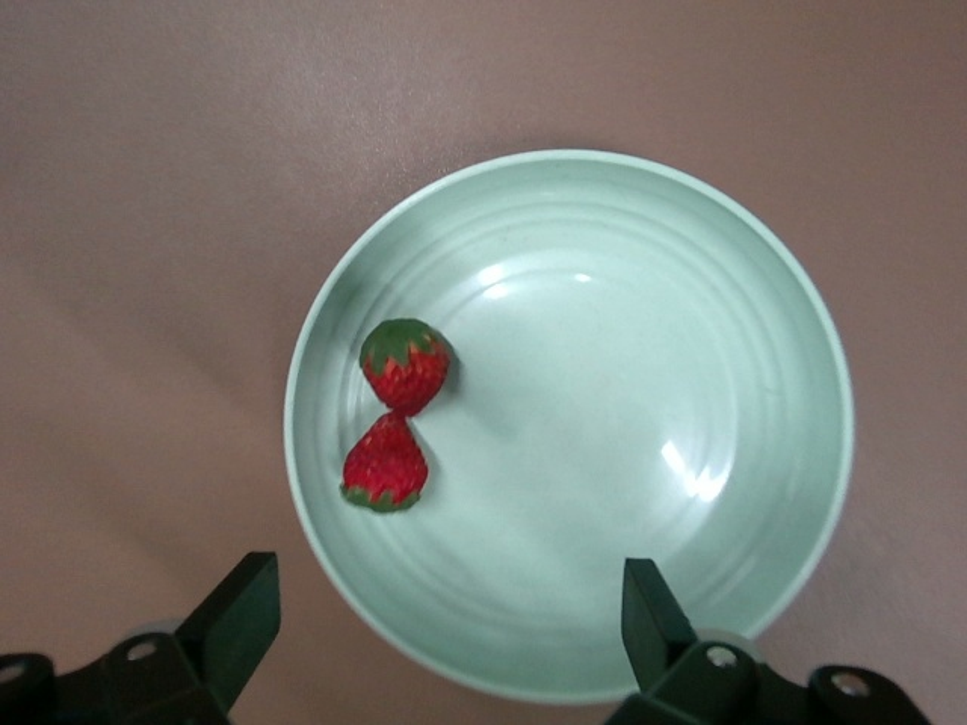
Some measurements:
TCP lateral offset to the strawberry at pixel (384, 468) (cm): left: 2.7
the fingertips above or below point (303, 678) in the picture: above
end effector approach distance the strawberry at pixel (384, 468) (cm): 4.8
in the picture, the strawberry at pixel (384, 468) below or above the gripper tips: above
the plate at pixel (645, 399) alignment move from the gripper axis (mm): right: 71, up: 45
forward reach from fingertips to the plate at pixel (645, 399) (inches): 2.5
